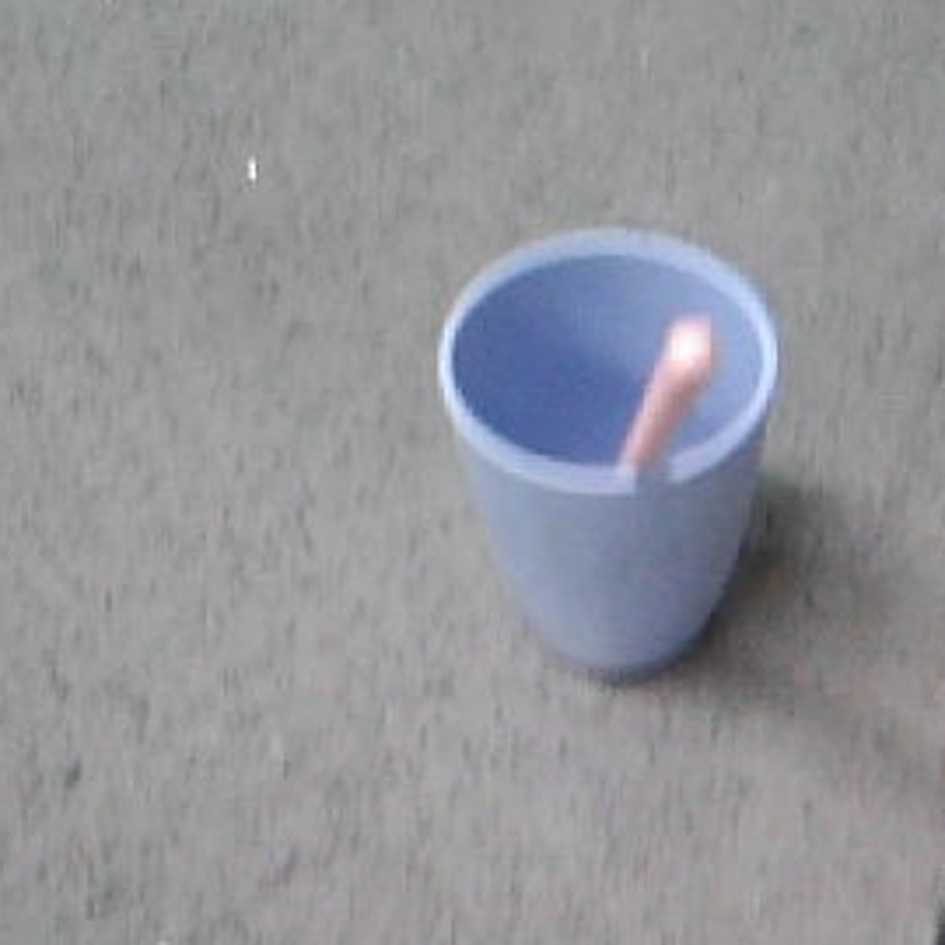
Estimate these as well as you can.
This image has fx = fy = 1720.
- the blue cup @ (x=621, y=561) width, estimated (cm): 6.7
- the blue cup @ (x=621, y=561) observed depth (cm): 40.5
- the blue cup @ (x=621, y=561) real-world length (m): 0.118
